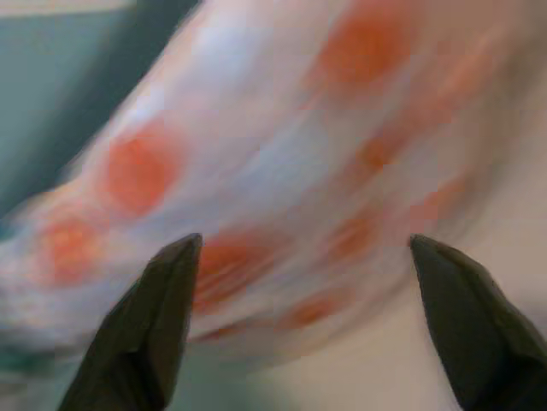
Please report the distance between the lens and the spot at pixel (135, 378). approximately 7.1 centimetres
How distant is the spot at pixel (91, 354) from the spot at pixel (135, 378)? approximately 1.0 centimetres
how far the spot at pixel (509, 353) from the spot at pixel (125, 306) approximately 8.1 centimetres
